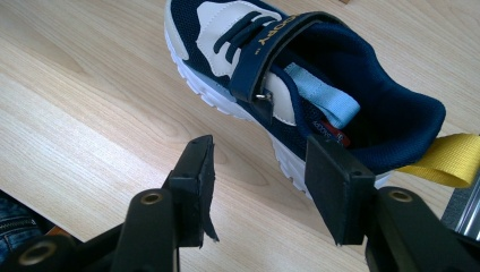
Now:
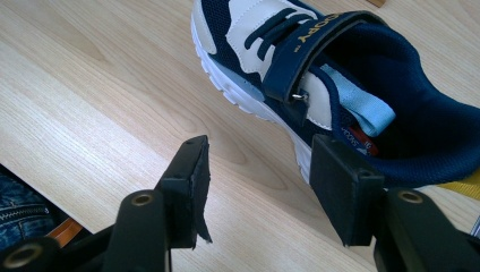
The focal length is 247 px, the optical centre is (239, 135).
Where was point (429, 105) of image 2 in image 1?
[387, 96]
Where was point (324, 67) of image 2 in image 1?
[291, 66]
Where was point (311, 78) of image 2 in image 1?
[273, 78]
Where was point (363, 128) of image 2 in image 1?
[331, 121]
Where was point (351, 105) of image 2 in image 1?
[318, 101]
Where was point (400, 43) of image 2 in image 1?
[354, 40]
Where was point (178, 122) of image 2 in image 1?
[159, 128]
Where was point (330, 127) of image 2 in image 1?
[294, 123]
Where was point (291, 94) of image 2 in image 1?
[254, 95]
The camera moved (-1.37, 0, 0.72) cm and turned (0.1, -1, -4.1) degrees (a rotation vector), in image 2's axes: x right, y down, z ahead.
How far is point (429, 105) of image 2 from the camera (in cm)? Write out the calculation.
Match in image 1: (387, 96)
Lens distortion: small
Corrected for the turn = (387, 96) rotated by (-0.1, 1, 4.1) degrees = (395, 107)
Parallax in x = 395 - 429 = -34 px
Pixels from centre = 395 - 239 = 156 px
Depth = (focal length * move right - pixels from centre * move ahead) / parallax = (247 * (-1.37) - 156 * 0.72) / (-34) = (-338.39 - 112.32) / (-34) = -450.71 / (-34) = 13.3 cm
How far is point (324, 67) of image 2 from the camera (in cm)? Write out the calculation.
Match in image 1: (291, 66)
Lens distortion: small
Corrected for the turn = (291, 66) rotated by (-0.1, 1, 4.1) degrees = (300, 70)
Parallax in x = 300 - 324 = -24 px
Pixels from centre = 300 - 239 = 61 px
Depth = (focal length * move right - pixels from centre * move ahead) / parallax = (247 * (-1.37) - 61 * 0.72) / (-24) = (-338.39 - 43.92) / (-24) = -382.31 / (-24) = 15.9 cm
